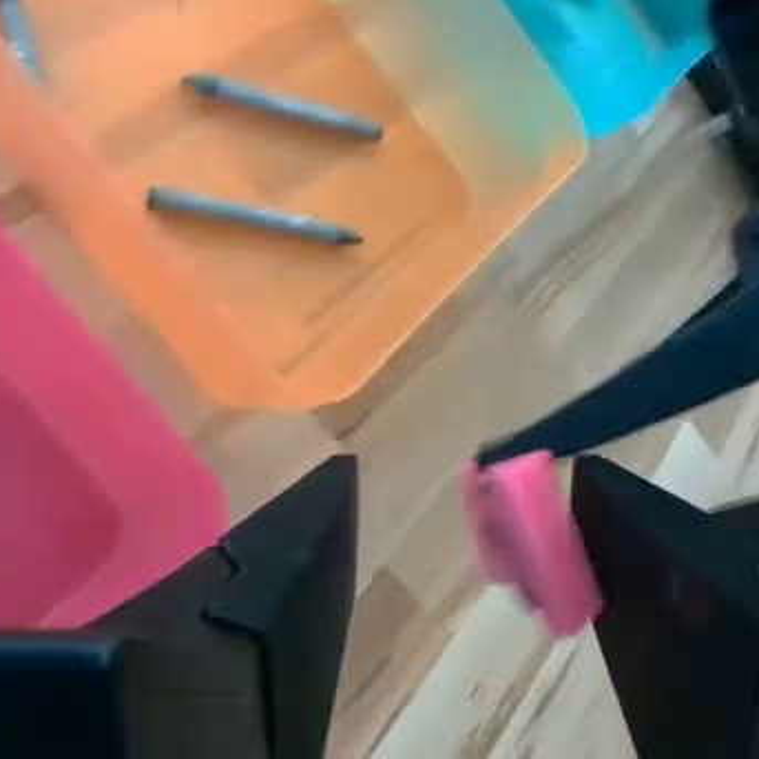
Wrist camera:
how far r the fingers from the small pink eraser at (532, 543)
1.4 cm

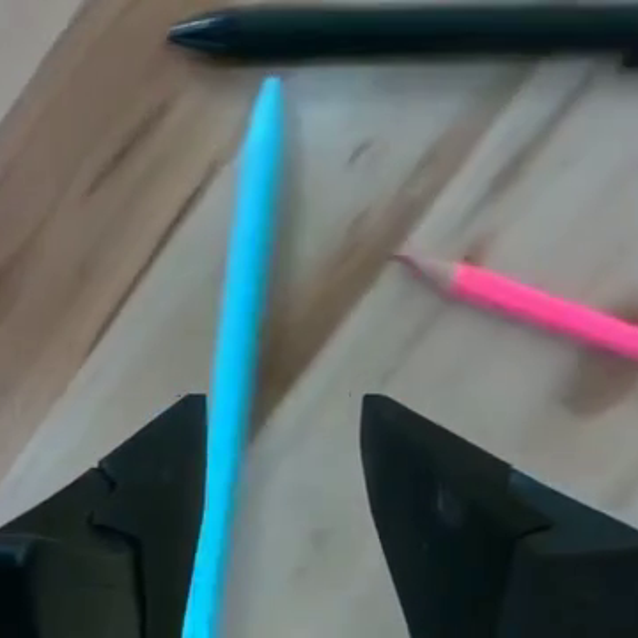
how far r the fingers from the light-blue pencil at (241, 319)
3.2 cm

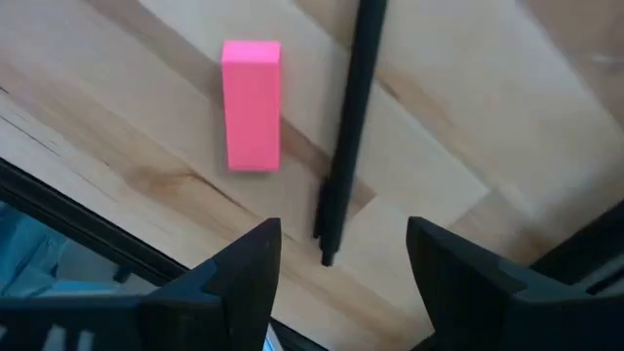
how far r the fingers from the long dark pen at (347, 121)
4.5 cm

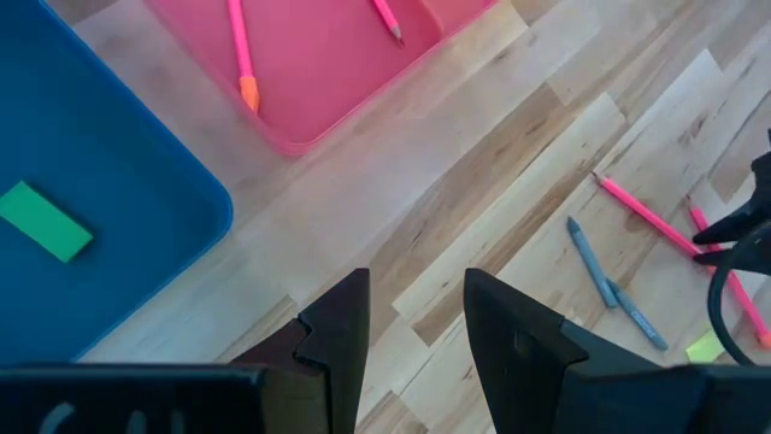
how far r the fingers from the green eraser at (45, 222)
23.2 cm

